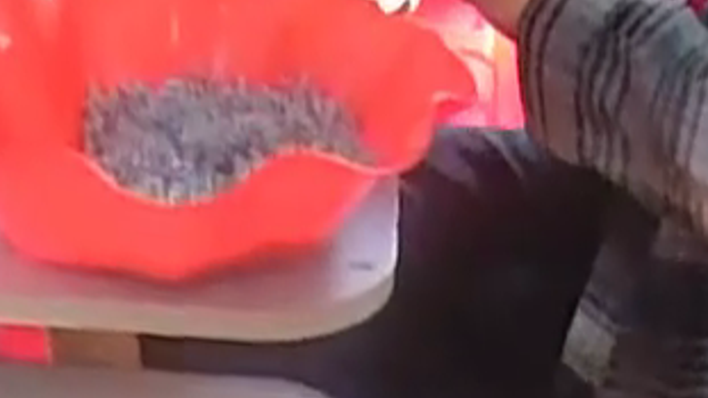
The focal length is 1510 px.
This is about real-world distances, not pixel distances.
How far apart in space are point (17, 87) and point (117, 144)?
50 millimetres

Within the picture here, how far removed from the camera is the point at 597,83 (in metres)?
0.72

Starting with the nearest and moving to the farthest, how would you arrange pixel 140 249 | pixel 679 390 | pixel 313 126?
pixel 140 249 → pixel 313 126 → pixel 679 390

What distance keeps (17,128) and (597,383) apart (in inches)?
14.01

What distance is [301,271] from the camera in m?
0.55

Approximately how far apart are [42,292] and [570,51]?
0.950 ft

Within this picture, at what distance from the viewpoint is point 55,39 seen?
654mm

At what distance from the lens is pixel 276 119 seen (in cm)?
63.0

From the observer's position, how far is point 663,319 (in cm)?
78.5

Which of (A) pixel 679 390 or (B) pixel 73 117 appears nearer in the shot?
(B) pixel 73 117

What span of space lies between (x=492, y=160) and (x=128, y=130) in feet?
1.03

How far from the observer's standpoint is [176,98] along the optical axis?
2.144 ft

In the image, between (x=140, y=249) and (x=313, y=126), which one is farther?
(x=313, y=126)

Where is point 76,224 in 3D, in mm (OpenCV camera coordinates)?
(-92, 8, 515)

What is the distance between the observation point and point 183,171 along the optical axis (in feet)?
1.89

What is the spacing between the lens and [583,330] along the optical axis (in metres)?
0.82

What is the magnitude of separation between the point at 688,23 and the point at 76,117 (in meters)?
0.29

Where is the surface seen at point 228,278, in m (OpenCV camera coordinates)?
(-0.044, 0.028, 0.542)

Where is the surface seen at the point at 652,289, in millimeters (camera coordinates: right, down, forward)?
(157, 48, 786)

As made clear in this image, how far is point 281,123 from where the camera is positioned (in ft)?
2.05

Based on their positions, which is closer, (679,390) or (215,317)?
(215,317)

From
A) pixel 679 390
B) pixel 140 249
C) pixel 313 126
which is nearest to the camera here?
pixel 140 249

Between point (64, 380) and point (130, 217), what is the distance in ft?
0.48
